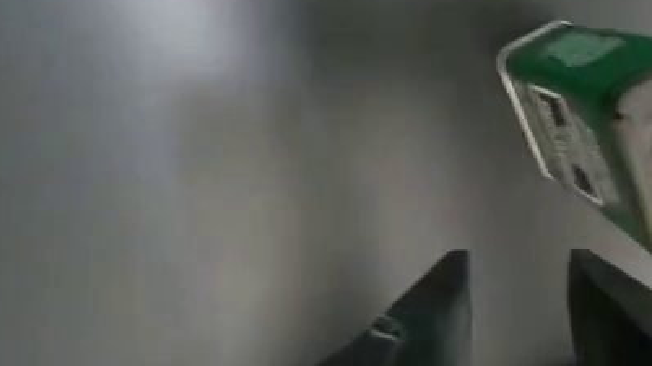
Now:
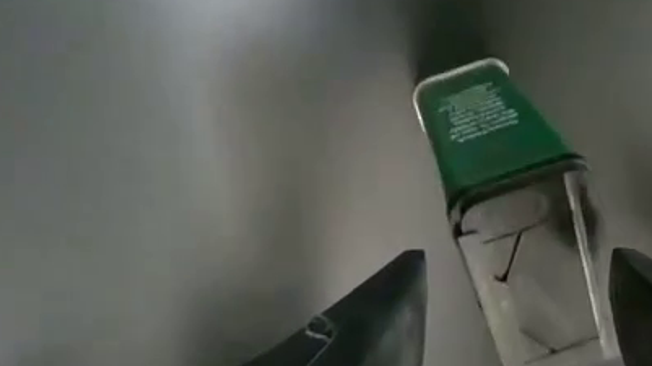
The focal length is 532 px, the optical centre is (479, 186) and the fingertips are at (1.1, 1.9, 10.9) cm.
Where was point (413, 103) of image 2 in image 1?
[497, 69]
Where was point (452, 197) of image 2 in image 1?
[602, 96]
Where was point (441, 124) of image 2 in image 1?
[550, 64]
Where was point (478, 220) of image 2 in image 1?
[628, 106]
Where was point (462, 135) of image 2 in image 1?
[580, 61]
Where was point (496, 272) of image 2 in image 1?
[647, 148]
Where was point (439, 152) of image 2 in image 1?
[556, 84]
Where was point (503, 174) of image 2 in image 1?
[640, 68]
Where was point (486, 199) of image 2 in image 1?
[632, 88]
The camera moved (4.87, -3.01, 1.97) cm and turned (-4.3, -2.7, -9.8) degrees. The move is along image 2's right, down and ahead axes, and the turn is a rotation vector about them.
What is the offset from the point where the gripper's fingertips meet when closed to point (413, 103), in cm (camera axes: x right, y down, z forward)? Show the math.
Same point in image 1: (497, 69)
Lens distortion: small
Without the rotation = (497, 69) rotated by (4.3, 2.7, 9.8) degrees = (546, 33)
Disparity in x = 546 - 413 = 133 px
Pixels from centre = 546 - 479 = 67 px
Depth = (focal length · move right - pixels from centre · move ahead) / disparity = (532 · 4.87 - 67 · 1.97) / 133 = (2590.84 - 131.99) / 133 = 2458.85 / 133 = 18.5 cm
Right of the camera = (x - centre x) · depth / focal length = (413 - 479) · 18.5 / 532 = -2.3 cm
Down from the camera = (y - centre y) · depth / focal length = (103 - 186) · 18.5 / 532 = -2.9 cm
Offset = (right, down, depth) - fingertips = (-2.3, -2.9, 18.5) - (1.1, 1.9, 10.9) = (-3.4, -4.8, 7.6) cm
If I closed now, would that point be between the fingertips? no
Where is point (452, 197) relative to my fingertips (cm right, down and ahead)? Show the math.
Same point in image 1: (602, 96)
Lens distortion: small
Without the rotation = (602, 96) rotated by (4.3, 2.7, 9.8) degrees = (648, 78)
Disparity in x = 648 - 452 = 196 px
Pixels from centre = 648 - 479 = 169 px
Depth = (focal length · move right - pixels from centre · move ahead) / disparity = (532 · 4.87 - 169 · 1.97) / 196 = (2590.84 - 332.93) / 196 = 2257.91 / 196 = 11.5 cm
Right of the camera = (x - centre x) · depth / focal length = (452 - 479) · 11.5 / 532 = -0.6 cm
Down from the camera = (y - centre y) · depth / focal length = (197 - 186) · 11.5 / 532 = 0.2 cm
Offset = (right, down, depth) - fingertips = (-0.6, 0.2, 11.5) - (1.1, 1.9, 10.9) = (-1.7, -1.7, 0.6) cm
If I closed now, would that point be between the fingertips? maybe
